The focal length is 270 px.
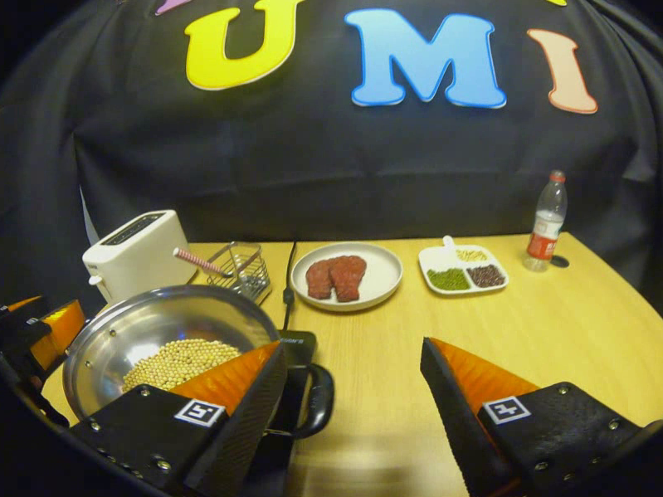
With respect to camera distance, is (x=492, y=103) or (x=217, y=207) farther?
(x=217, y=207)

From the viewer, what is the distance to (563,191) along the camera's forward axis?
35.5 cm

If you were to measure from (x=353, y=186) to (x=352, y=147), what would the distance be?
0.102m

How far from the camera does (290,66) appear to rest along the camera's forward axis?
1.503 ft

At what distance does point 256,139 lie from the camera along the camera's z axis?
1.841 feet

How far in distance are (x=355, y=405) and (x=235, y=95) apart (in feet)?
2.324

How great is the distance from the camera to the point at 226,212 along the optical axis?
2.198 feet

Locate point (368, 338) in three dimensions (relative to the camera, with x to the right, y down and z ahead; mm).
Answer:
(54, 153, 377)

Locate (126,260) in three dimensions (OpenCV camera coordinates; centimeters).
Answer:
(-34.6, 2.8, 35.0)

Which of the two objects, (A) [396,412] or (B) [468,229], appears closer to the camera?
(A) [396,412]

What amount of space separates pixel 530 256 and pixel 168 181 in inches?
35.65

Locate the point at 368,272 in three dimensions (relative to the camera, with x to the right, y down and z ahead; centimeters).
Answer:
(7.2, 5.5, 52.4)

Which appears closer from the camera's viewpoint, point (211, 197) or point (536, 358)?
point (536, 358)

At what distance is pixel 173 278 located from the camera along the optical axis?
477 millimetres

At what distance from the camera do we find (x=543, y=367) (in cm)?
24.5

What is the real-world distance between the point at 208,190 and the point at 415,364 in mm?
644

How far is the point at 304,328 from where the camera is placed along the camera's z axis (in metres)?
0.411

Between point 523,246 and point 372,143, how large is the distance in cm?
46.0

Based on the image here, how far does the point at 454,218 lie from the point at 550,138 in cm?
36.0

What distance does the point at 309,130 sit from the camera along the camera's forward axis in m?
0.537

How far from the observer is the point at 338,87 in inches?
18.80

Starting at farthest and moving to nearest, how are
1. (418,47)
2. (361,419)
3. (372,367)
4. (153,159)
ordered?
(153,159) → (418,47) → (372,367) → (361,419)

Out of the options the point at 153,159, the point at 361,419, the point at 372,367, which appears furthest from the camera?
the point at 153,159
